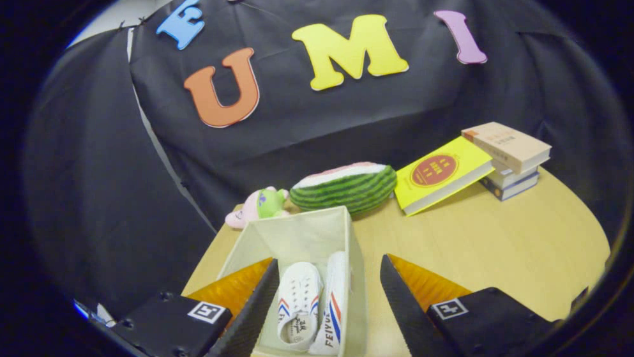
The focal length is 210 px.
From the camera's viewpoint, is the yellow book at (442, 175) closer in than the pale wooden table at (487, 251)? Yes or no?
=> no
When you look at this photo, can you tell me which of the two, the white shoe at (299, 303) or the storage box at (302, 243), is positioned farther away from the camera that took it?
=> the storage box
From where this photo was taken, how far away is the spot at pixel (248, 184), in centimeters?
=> 87.5 centimeters
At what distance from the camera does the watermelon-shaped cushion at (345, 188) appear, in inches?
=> 19.2 inches
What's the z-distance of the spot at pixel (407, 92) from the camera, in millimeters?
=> 621 millimeters
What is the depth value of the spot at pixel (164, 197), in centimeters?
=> 78.5 centimeters
